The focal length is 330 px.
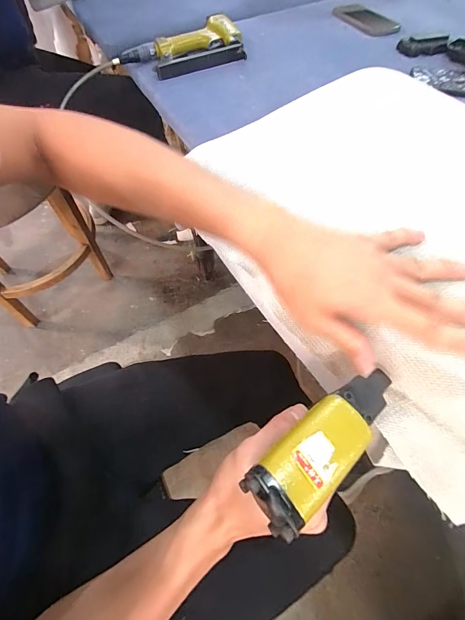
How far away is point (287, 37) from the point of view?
656mm

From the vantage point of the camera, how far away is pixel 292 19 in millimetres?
705

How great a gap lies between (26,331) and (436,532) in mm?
1338

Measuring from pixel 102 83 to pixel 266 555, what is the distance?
2.816ft

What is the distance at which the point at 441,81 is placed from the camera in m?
0.55

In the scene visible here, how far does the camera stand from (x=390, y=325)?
0.827 ft

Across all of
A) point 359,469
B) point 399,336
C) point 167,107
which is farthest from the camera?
point 359,469

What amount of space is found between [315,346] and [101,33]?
0.90 meters

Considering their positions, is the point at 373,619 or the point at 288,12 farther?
the point at 373,619

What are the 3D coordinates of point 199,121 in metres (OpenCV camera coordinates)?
(-0.059, -0.334, 0.536)

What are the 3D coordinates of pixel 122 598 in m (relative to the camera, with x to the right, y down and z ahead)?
(-0.089, 0.226, 0.300)

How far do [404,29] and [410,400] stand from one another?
843mm

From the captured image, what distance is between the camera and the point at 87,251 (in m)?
1.05

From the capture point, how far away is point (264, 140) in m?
0.43

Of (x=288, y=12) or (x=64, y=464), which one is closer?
(x=64, y=464)

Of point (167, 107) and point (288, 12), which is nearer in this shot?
point (167, 107)

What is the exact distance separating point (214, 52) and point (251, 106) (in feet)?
0.54

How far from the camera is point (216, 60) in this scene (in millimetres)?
587

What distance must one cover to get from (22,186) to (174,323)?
63.2 cm

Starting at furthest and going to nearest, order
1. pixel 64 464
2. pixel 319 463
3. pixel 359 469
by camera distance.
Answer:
pixel 359 469, pixel 64 464, pixel 319 463

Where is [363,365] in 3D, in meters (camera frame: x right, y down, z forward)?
(0.107, 0.042, 0.282)

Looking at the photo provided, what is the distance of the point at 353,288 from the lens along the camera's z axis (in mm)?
252

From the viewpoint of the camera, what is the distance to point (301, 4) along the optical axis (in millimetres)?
729
